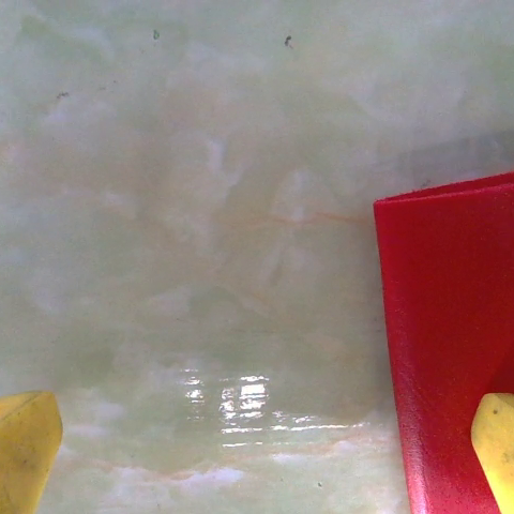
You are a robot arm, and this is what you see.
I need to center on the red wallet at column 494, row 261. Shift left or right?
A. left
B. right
B

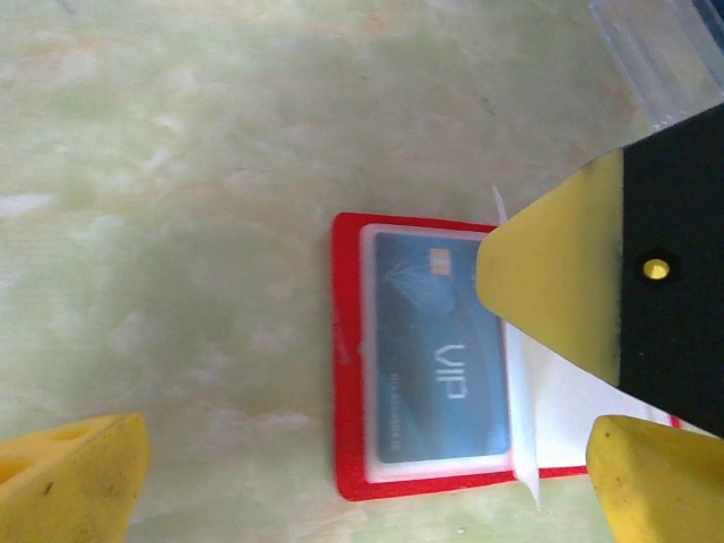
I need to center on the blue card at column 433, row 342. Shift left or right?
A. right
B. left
A

